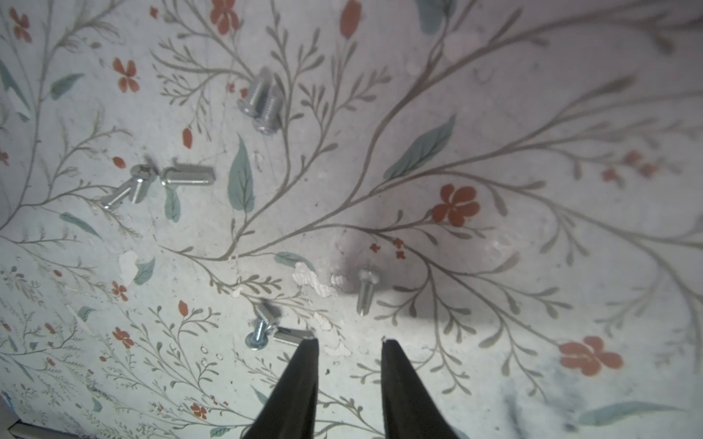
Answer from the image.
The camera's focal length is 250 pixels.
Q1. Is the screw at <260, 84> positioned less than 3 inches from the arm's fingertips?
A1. Nope.

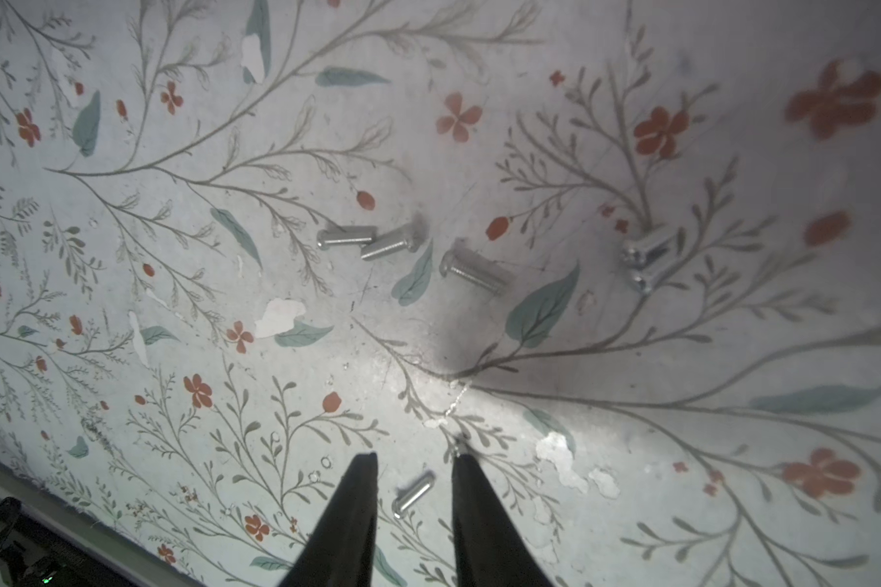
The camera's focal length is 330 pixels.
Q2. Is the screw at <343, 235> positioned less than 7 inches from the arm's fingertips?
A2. Yep.

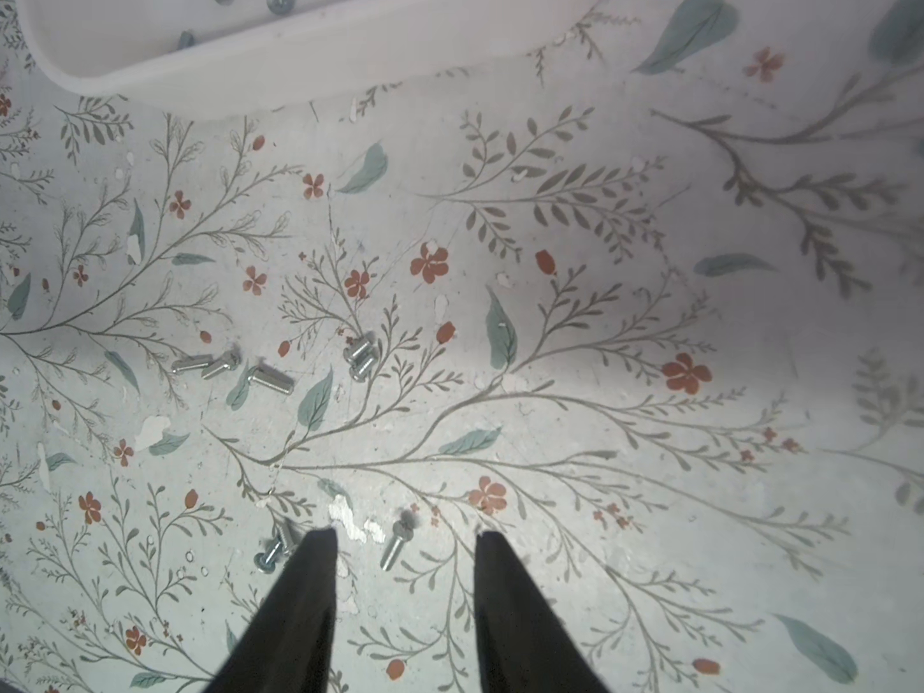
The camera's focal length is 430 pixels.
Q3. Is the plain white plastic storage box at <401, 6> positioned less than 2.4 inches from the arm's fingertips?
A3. Nope.

